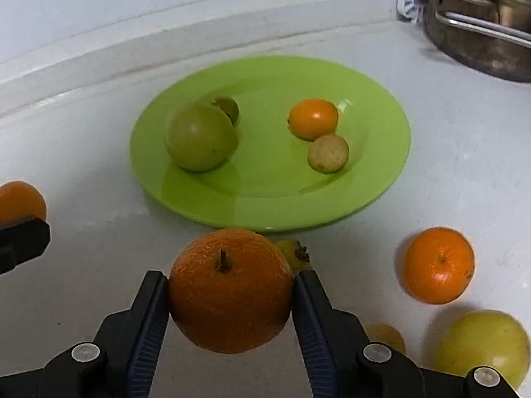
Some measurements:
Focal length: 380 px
To grasp the small brownish fruit seen at (327,153), what opening width is needed? I need it in centimetres. Answer in a sentence.
The estimated width of the small brownish fruit seen at (327,153) is 2.9 cm.
need width of the big green fruit seen at (200,136)
I need it in centimetres. Answer in a sentence.
The real-world width of the big green fruit seen at (200,136) is close to 4.9 cm.
Need depth of the small brownish fruit seen at (327,153) from the camera. I need it in centimetres. Answer in a sentence.
The camera sees the small brownish fruit seen at (327,153) at a depth of 25.1 cm.
Which is the more distant of the green plate seen at (380,173) and the mandarin seen at (439,264)? Answer in a sentence.
Between the green plate seen at (380,173) and the mandarin seen at (439,264), the greater distance from the camera belongs to the green plate.
how far is the yellow-green fruit seen at (482,346) from the mandarin seen at (439,264) in real life
I need it in centimetres. Answer in a sentence.
The actual distance between the mandarin seen at (439,264) and the yellow-green fruit seen at (482,346) is close to 5.3 cm.
